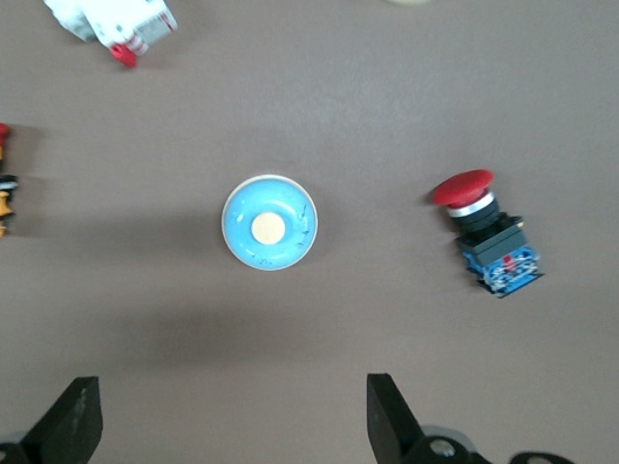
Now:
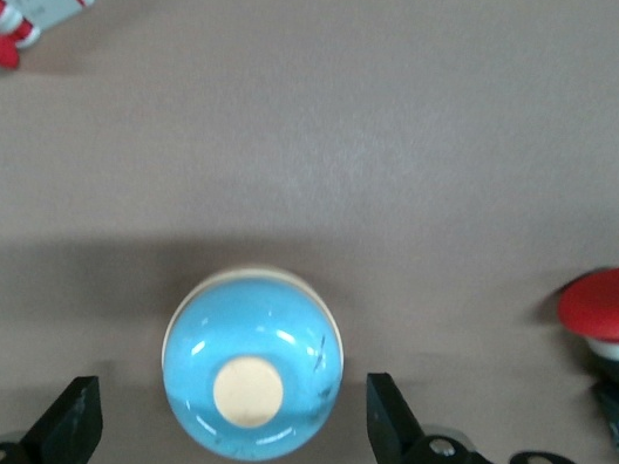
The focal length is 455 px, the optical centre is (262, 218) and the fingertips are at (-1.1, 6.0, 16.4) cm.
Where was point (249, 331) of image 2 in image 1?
[267, 202]
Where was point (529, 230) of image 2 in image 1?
[422, 153]
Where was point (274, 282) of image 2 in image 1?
[280, 181]
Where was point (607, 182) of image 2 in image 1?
[467, 124]
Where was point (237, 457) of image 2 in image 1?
[262, 264]
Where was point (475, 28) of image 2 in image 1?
[393, 37]
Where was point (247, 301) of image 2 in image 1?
[266, 188]
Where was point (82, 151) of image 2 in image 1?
[173, 112]
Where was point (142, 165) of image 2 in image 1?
[206, 120]
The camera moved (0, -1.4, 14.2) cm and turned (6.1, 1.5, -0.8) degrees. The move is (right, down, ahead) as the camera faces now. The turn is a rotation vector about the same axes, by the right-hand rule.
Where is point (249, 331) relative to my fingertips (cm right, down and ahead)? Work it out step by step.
Match in image 1: (267, 202)
Lens distortion: small
Corrected for the turn = (267, 202) rotated by (-6.1, -1.5, 0.8) degrees = (255, 250)
Shift in y = 250 - 331 = -81 px
Pixels from centre = 250 - 218 = 32 px
Depth = (focal length * move down - pixels from centre * move ahead) / shift = (455 * (-1.4) - 32 * 14.2) / (-81) = (-637 - 454.4) / (-81) = -1091.4 / (-81) = 13.5 cm
Right of the camera = (x - centre x) * depth / focal length = (249 - 262) * 13.5 / 455 = -0.4 cm
Down from the camera = (y - centre y) * depth / focal length = (331 - 218) * 13.5 / 455 = 3.4 cm
From the fingertips = (right, down, depth) - fingertips = (-0.4, 3.4, 13.5) - (-1.1, 6.0, 16.4) = (0.7, -2.6, -2.9) cm
Between the fingers? no
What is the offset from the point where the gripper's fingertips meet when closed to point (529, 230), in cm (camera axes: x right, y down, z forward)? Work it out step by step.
Match in image 1: (422, 153)
Lens distortion: small
Corrected for the turn = (422, 153) rotated by (-6.1, -1.5, 0.8) degrees = (408, 204)
Shift in x = 408 - 529 = -121 px
Pixels from centre = 408 - 262 = 146 px
Depth = (focal length * move right - pixels from centre * move ahead) / shift = (455 * 0 - 146 * 14.2) / (-121) = (0 - 2073.2) / (-121) = -2073.2 / (-121) = 17.1 cm
Right of the camera = (x - centre x) * depth / focal length = (529 - 262) * 17.1 / 455 = 10.0 cm
Down from the camera = (y - centre y) * depth / focal length = (230 - 218) * 17.1 / 455 = 0.5 cm
From the fingertips = (right, down, depth) - fingertips = (10.0, 0.5, 17.1) - (-1.1, 6.0, 16.4) = (11.1, -5.5, 0.7) cm
Between the fingers? no
